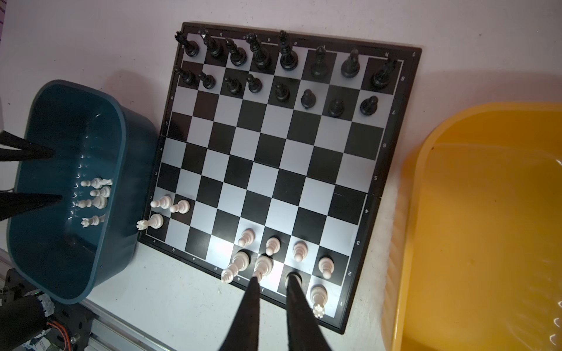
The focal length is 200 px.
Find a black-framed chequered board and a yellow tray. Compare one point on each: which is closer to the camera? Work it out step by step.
Black-framed chequered board: at (272, 167), depth: about 22.7 cm
Yellow tray: at (475, 272), depth: about 19.1 cm
Depths: 19.1 < 22.7
Answer: yellow tray
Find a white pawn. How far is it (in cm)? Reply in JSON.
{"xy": [241, 259], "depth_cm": 22.5}
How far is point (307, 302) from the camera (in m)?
0.075
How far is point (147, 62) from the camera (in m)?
0.292
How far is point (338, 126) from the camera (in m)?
0.210
